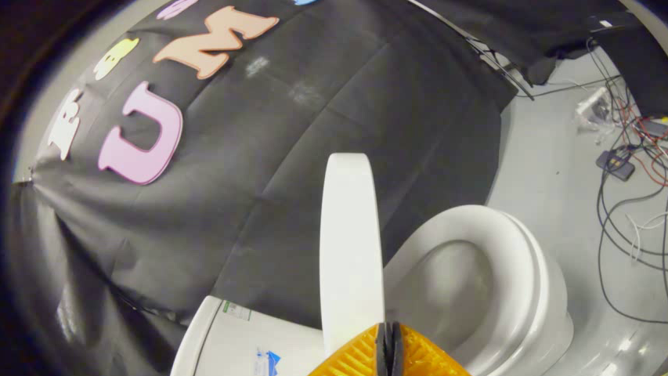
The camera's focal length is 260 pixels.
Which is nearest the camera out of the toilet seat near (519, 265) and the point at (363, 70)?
The toilet seat near (519, 265), it seems.

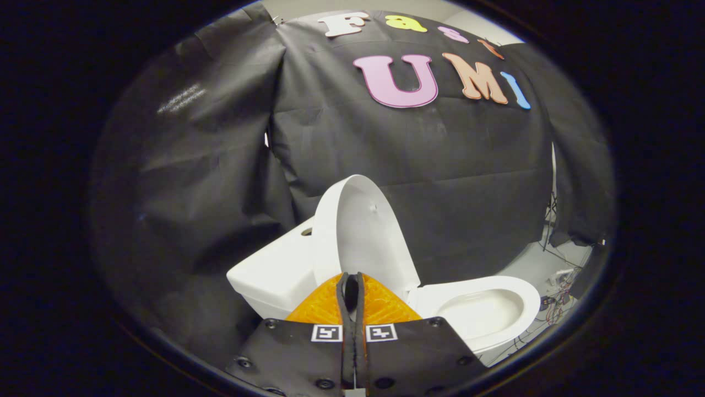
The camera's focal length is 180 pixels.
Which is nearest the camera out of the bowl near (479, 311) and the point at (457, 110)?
The bowl near (479, 311), it seems.

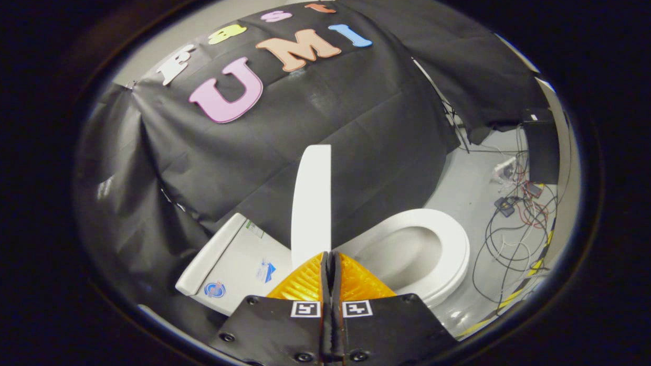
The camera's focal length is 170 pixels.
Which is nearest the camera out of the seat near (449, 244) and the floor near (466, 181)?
The seat, it seems.

